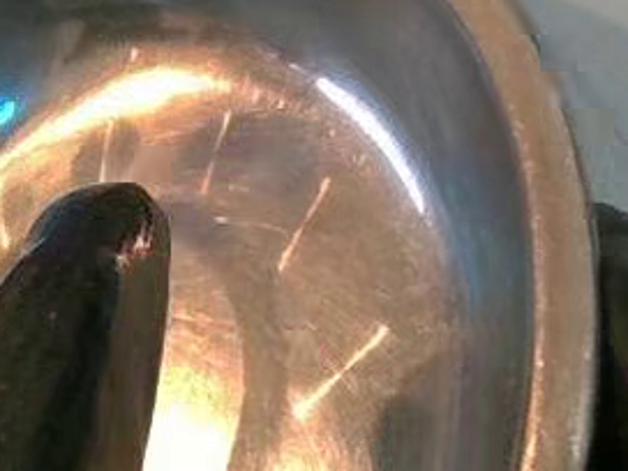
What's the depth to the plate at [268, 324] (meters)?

0.135 m

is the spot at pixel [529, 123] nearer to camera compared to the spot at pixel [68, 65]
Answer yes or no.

Yes

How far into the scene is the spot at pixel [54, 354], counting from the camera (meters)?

0.068 m

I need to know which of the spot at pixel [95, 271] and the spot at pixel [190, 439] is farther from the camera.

The spot at pixel [190, 439]

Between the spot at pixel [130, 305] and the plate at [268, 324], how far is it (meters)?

0.056 m

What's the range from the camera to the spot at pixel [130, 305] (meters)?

0.080 m

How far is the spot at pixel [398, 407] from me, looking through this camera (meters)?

0.120 m

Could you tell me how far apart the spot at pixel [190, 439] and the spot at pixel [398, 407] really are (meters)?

0.031 m

